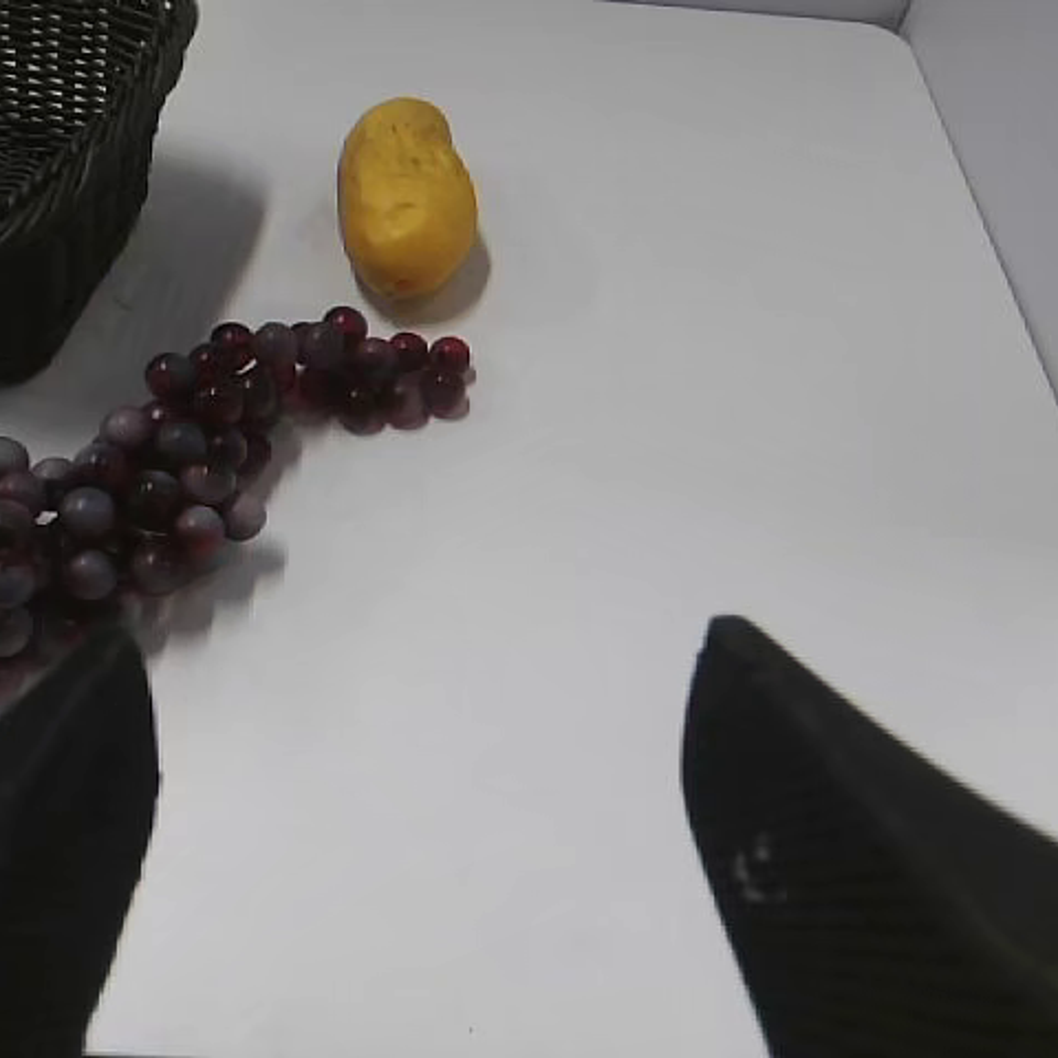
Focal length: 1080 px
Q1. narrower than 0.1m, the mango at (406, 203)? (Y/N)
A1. Y

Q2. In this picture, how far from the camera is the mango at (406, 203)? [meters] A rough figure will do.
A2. 0.46

